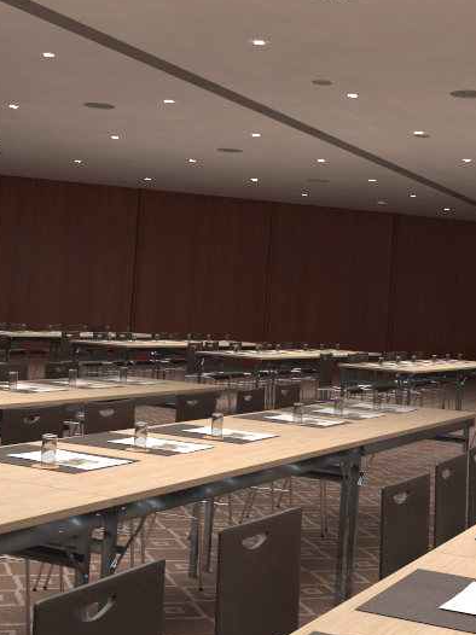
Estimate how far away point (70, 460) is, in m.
4.15
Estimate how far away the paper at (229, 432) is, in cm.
532.8
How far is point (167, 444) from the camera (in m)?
4.75
